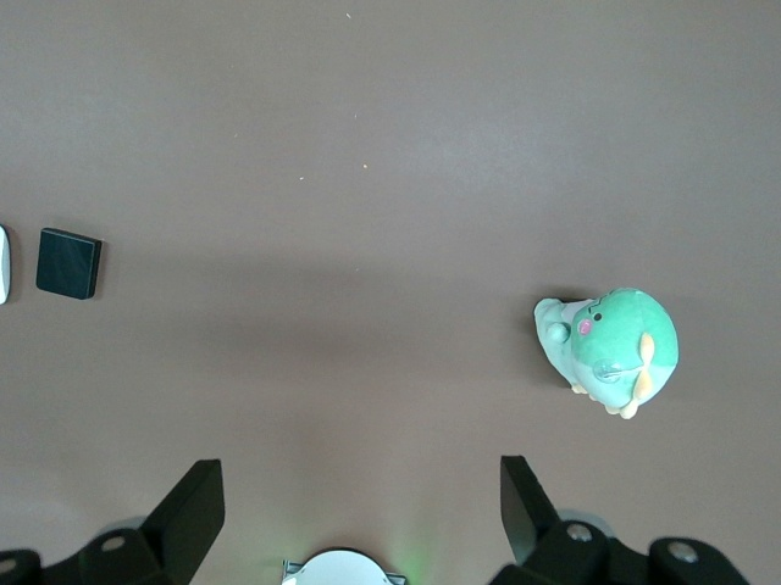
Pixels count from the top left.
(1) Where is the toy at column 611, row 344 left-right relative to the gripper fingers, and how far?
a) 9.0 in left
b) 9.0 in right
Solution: b
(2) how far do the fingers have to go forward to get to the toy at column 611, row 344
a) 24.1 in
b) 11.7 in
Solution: b
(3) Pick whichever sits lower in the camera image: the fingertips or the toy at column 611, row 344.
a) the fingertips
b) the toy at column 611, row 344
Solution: a
